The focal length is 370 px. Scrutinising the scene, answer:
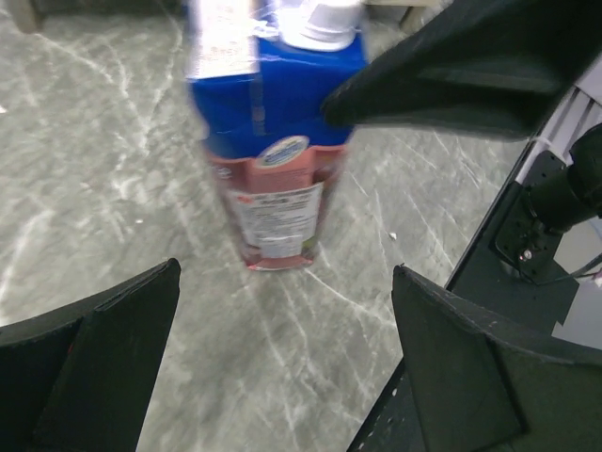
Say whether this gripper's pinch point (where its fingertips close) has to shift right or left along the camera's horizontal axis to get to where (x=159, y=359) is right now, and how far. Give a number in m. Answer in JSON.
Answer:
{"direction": "left", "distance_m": 0.044}

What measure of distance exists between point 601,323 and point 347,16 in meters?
0.47

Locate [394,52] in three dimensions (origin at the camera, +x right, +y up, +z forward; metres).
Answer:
(0.031, 0.057, 0.118)

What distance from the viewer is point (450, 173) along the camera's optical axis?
440mm

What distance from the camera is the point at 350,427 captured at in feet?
0.98

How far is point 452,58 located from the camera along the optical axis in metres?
0.12

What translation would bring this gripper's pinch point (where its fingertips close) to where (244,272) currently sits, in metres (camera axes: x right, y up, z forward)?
(-0.043, -0.021, 0.175)

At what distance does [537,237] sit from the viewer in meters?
0.42

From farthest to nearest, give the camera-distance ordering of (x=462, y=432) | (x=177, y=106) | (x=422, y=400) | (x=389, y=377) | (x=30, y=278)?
(x=177, y=106), (x=389, y=377), (x=30, y=278), (x=422, y=400), (x=462, y=432)

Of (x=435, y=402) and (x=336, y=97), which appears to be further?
(x=336, y=97)

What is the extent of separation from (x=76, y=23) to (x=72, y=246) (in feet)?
0.81

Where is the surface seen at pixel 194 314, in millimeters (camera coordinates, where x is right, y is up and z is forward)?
(-86, -70, 300)

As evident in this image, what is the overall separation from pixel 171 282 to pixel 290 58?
0.09m

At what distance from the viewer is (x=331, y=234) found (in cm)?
36.3

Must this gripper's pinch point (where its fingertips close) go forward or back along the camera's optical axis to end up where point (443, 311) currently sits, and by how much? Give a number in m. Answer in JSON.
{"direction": "back", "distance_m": 0.053}

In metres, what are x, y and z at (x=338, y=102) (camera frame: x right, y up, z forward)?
(0.014, 0.045, 0.131)

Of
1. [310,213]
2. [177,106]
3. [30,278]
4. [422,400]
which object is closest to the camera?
[422,400]

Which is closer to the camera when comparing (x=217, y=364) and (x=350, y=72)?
(x=350, y=72)

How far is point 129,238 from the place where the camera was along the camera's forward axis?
30.8cm

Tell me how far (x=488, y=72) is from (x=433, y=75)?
1.8cm

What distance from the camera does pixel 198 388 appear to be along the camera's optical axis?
0.28m

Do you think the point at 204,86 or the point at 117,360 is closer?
the point at 117,360

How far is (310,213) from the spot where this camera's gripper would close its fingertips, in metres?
0.08

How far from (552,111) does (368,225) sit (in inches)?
9.90

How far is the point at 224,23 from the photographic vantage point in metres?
0.13

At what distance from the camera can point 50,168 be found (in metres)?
0.31

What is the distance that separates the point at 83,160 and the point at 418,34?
1.016 feet
